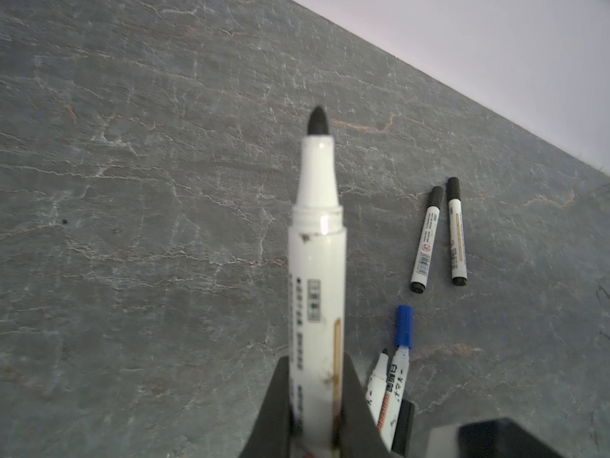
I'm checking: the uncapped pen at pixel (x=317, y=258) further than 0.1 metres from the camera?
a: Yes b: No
b
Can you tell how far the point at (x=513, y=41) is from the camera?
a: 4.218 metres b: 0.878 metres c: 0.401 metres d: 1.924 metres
c
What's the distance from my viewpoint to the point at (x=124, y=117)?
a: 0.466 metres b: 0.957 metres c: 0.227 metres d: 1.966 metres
c
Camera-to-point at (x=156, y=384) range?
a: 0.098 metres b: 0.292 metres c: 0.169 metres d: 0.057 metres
c
